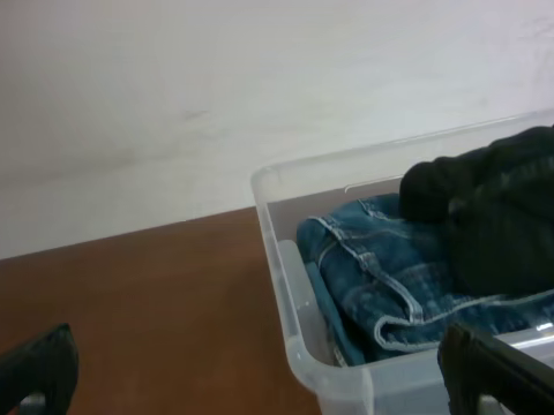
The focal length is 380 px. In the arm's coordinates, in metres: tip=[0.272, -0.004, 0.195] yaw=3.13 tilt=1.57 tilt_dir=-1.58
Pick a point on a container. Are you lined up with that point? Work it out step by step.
Container: pixel (301, 188)
Spot straight below the gripper: below the picture
Gap right in the picture ≈ 0.029 m
Gap up in the picture ≈ 0.307 m
Picture right, in the arm's axes = (cos(yaw), sin(yaw)) = (cos(3.13), sin(3.13)) = (-1.000, 0.012)
Picture up, in the arm's axes = (-sin(yaw), cos(yaw)) = (-0.012, -1.000)
Move = gap right × picture right + gap up × picture up = 0.029 × (-1.000, 0.012) + 0.307 × (-0.012, -1.000) = (-0.033, -0.307) m
Target = tip + move = (0.272, -0.004) + (-0.033, -0.307) = (0.239, -0.311) m
Length of the move = √((-0.033)² + (-0.307)²) = 0.309 m
Lined up (within 0.02 m)? 0.309 ≥ 0.02, so no
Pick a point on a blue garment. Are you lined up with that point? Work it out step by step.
Blue garment: pixel (373, 254)
Spot straight below the gripper: below the picture
Gap right in the picture ≈ 0.069 m
Gap up in the picture ≈ 0.166 m
Picture right, in the arm's axes = (cos(yaw), sin(yaw)) = (cos(3.13), sin(3.13)) = (-1.000, 0.012)
Picture up, in the arm's axes = (-sin(yaw), cos(yaw)) = (-0.012, -1.000)
Move = gap right × picture right + gap up × picture up = 0.069 × (-1.000, 0.012) + 0.166 × (-0.012, -1.000) = (-0.071, -0.165) m
Target = tip + move = (0.272, -0.004) + (-0.071, -0.165) = (0.201, -0.169) m
Length of the move = √((-0.071)² + (-0.165)²) = 0.180 m
Lined up (within 0.02 m)? 0.180 ≥ 0.02, so no
